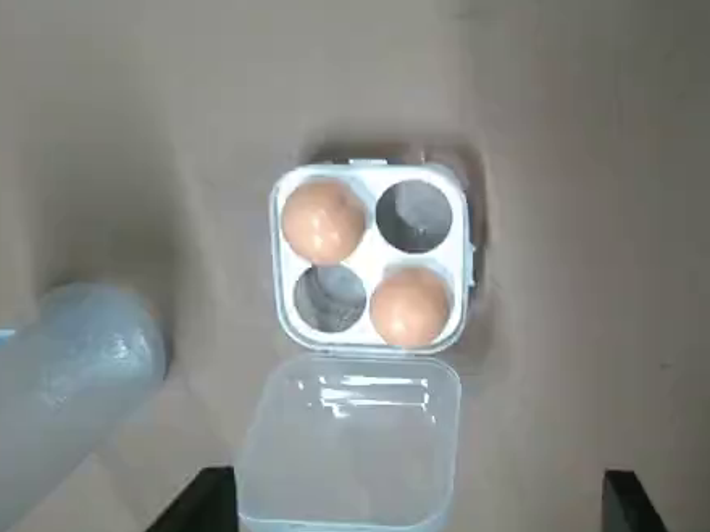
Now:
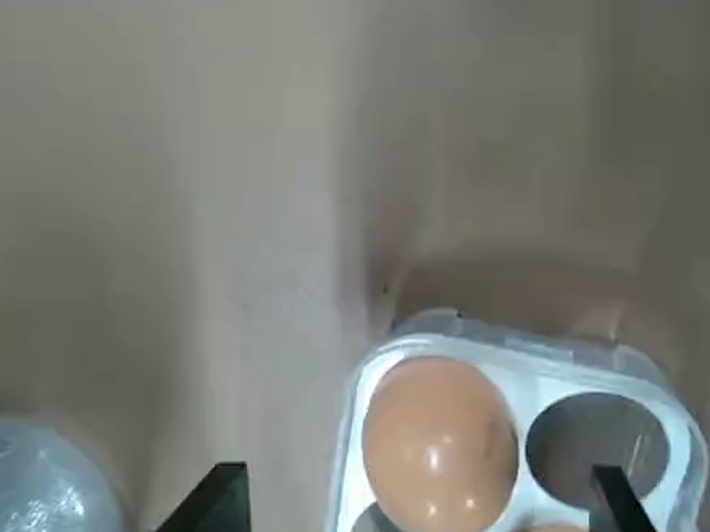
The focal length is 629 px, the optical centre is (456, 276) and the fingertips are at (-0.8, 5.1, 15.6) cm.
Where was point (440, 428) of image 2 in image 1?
[317, 207]
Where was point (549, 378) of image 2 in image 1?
[375, 175]
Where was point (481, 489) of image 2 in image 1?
[341, 229]
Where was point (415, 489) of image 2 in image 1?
[308, 238]
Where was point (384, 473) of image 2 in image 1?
[292, 234]
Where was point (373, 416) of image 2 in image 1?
[284, 212]
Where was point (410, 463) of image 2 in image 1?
[304, 227]
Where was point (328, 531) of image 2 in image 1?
[278, 292]
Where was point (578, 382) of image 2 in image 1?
[395, 177]
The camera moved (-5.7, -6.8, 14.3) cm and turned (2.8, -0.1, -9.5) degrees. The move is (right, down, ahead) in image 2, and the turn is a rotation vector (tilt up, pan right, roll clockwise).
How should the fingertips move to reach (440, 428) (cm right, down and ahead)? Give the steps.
Same point in image 1: (317, 207)
Lens distortion: small
Without the rotation = (317, 207) rotated by (-2.8, 0.1, 9.5) degrees = (330, 216)
Shift in y = 216 - 428 = -212 px
Pixels from centre = 216 - 276 = -60 px
Depth = (focal length × move down - pixels from centre × move ahead) / shift = (629 × (-6.8) - (-60) × 14.3) / (-212) = (-4277.2 - (-858)) / (-212) = -3419.2 / (-212) = 16.1 cm
Right of the camera = (x - centre x) × depth / focal length = (440 - 456) × 16.1 / 629 = -0.4 cm
Down from the camera = (y - centre y) × depth / focal length = (428 - 276) × 16.1 / 629 = 3.9 cm
From the fingertips = (right, down, depth) - fingertips = (-0.4, 3.9, 16.1) - (-0.8, 5.1, 15.6) = (0.4, -1.2, 0.5) cm
Between the fingers? maybe
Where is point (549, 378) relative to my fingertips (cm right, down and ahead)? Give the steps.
Same point in image 1: (375, 175)
Lens distortion: small
Without the rotation = (375, 175) rotated by (-2.8, 0.1, 9.5) degrees = (392, 194)
Shift in y = 194 - 378 = -184 px
Pixels from centre = 194 - 276 = -82 px
Depth = (focal length × move down - pixels from centre × move ahead) / shift = (629 × (-6.8) - (-82) × 14.3) / (-184) = (-4277.2 - (-1172.6)) / (-184) = -3104.6 / (-184) = 16.9 cm
Right of the camera = (x - centre x) × depth / focal length = (549 - 456) × 16.9 / 629 = 2.5 cm
Down from the camera = (y - centre y) × depth / focal length = (378 - 276) × 16.9 / 629 = 2.7 cm
From the fingertips = (right, down, depth) - fingertips = (2.5, 2.7, 16.9) - (-0.8, 5.1, 15.6) = (3.3, -2.4, 1.3) cm
Between the fingers? no
